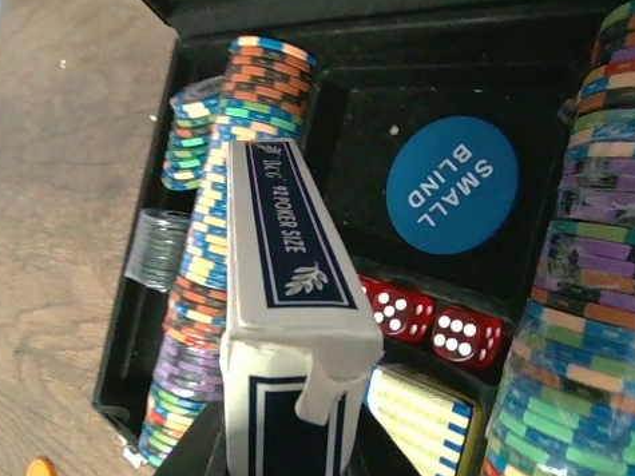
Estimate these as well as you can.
How far is the point at (443, 96) from where the picture was taken? I need it in m. Just the number. 0.193
What's the depth of the point at (361, 42) in this frame? I need it in m. Just the number. 0.186
Tell me how far it is between the point at (443, 96) and the point at (304, 143). I need it in m. Just the number. 0.056
does the point at (479, 87) sit further than 0.3m away from the lens
Yes or no? no
Camera-wise, the point at (445, 289) or the point at (304, 143), which is closer? point at (445, 289)
